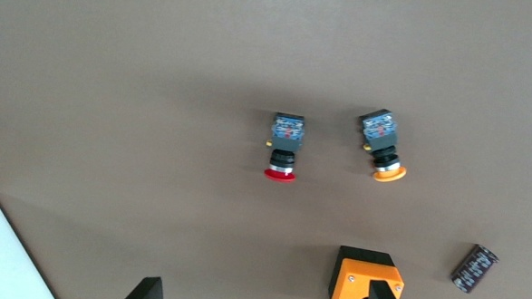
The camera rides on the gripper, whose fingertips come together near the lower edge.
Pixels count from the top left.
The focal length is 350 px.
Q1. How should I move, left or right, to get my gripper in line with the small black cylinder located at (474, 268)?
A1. Right, I think.

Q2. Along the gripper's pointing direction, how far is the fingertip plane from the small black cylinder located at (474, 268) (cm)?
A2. The small black cylinder located at (474, 268) is 28.2 centimetres ahead.

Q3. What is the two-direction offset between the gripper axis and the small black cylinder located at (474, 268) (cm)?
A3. Aligning the claw with the small black cylinder located at (474, 268) in the end effector's frame takes 25.4 centimetres to the right and 11.6 centimetres down.

